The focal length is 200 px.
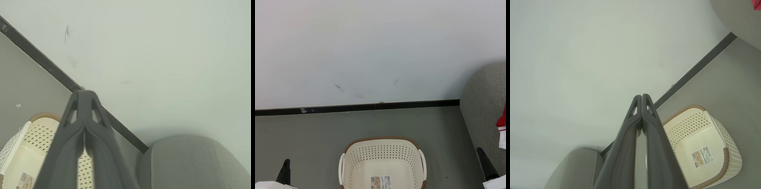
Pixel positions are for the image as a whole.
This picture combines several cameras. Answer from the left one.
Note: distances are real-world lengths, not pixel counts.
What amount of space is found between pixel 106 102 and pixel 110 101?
1.6 centimetres

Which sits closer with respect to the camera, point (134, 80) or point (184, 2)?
point (184, 2)

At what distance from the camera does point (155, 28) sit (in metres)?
0.54

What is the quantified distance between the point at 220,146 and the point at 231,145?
0.14 m

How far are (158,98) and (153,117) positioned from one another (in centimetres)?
9.7

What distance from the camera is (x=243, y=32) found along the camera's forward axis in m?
0.53

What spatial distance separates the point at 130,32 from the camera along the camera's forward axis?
1.831ft

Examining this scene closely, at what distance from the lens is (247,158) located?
34.93 inches

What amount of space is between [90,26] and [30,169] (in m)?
0.41

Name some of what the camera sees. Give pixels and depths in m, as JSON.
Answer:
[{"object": "basket", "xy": [4, 169], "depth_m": 0.317}, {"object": "seat", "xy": [187, 173], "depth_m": 0.686}]

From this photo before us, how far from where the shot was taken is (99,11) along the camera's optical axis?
522 millimetres

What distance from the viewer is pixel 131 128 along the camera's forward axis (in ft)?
2.81

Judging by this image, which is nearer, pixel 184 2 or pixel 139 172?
pixel 184 2

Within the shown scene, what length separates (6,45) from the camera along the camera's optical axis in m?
0.57

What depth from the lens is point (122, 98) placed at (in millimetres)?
743

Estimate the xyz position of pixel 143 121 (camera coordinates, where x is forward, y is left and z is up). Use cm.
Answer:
(81.9, -6.6, -10.5)

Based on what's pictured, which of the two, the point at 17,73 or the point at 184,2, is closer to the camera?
the point at 184,2

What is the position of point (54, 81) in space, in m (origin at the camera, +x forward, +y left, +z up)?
(0.679, 0.242, 0.043)
